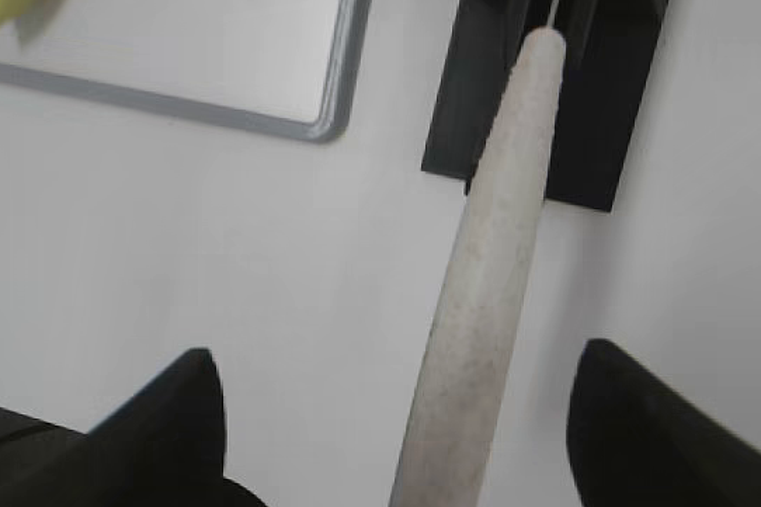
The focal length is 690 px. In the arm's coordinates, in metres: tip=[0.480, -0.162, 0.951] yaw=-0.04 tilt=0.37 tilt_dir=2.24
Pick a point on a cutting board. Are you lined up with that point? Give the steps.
Cutting board: pixel (232, 37)
Spot straight below the gripper: (427, 358)
Offset right in the picture ≈ -0.113 m
Offset up in the picture ≈ 0.092 m
Picture right, in the arm's axes = (cos(yaw), sin(yaw)) = (cos(-0.04), sin(-0.04)) = (0.999, -0.040)
Picture up, in the arm's axes = (-sin(yaw), cos(yaw)) = (0.040, 0.999)
Move = offset right * picture right + offset up * picture up = -0.113 * (0.999, -0.040) + 0.092 * (0.040, 0.999) = (-0.109, 0.096) m
Goal = tip + move = (0.480, -0.162) + (-0.109, 0.096) = (0.371, -0.066) m
Distance to move = sqrt((-0.109)^2 + 0.096^2) = 0.145 m
Lined up (within 0.02 m)? 0.145 >= 0.02, so no
